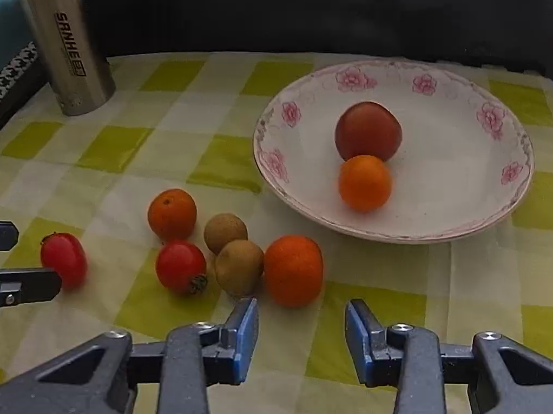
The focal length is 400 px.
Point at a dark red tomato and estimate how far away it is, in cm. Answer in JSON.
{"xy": [368, 130], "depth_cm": 24.4}
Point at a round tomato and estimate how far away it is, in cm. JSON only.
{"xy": [182, 266], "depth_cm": 21.0}
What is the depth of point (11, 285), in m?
0.16
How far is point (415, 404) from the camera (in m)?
0.06
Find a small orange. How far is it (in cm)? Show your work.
Position in the image: (365, 182)
Edges: (365, 155), (365, 213)
Span in the image = 213 − 155 = 58 px
True span ≈ 3.3 cm
Depth = focal length × true span / span in the image = 400 × 3.3 / 58 = 22.8 cm
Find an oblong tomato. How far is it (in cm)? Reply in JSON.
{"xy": [63, 259], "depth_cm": 21.3}
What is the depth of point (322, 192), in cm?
25.6
